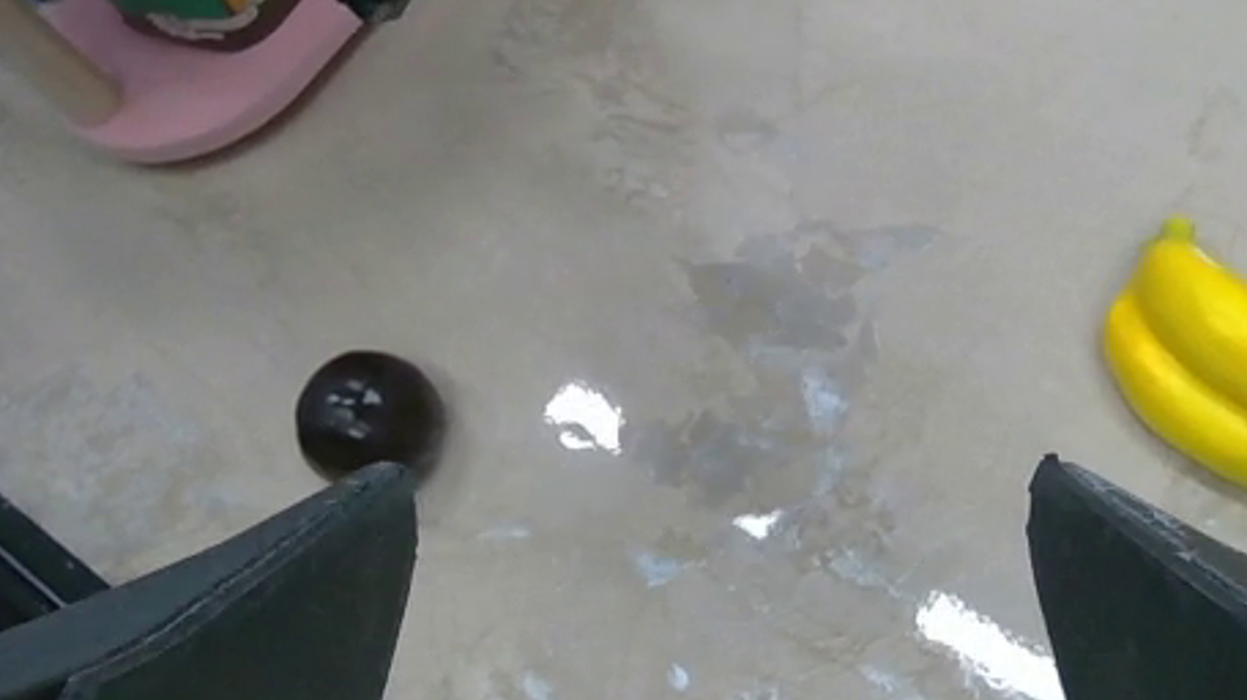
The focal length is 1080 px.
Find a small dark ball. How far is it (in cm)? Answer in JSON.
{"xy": [367, 408], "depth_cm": 45.1}
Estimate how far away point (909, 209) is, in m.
0.505
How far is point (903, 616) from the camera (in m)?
0.429
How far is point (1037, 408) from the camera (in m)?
0.455
